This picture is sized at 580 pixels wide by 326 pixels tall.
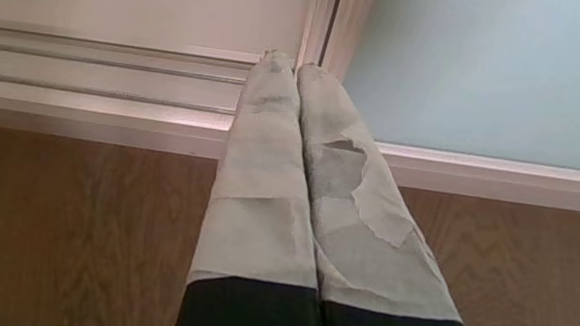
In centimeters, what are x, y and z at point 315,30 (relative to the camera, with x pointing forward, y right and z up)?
(52.7, 2.1, 11.6)

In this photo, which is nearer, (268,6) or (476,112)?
(476,112)

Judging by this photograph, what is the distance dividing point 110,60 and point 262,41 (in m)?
0.174

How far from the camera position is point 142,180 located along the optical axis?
2.237ft

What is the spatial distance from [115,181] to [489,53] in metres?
0.418

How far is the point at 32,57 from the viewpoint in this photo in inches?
25.45

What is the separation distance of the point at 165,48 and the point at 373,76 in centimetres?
26.0

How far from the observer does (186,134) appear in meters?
0.663

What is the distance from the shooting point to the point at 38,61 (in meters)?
0.646

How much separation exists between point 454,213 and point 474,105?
0.203 m

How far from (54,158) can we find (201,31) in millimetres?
223

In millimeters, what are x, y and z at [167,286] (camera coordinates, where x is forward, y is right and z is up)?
(645, -131, -130)

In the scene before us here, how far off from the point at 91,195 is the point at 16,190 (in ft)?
0.278

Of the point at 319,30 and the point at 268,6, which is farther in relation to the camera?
the point at 268,6

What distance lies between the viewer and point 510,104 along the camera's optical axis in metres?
0.559

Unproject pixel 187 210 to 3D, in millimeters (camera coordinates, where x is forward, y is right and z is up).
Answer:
(677, -116, -53)

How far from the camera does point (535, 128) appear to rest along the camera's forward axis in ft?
1.958

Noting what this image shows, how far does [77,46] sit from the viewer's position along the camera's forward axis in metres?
0.658

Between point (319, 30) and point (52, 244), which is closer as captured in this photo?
point (319, 30)

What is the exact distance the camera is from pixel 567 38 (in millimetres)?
463

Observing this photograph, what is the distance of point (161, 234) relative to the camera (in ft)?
2.181
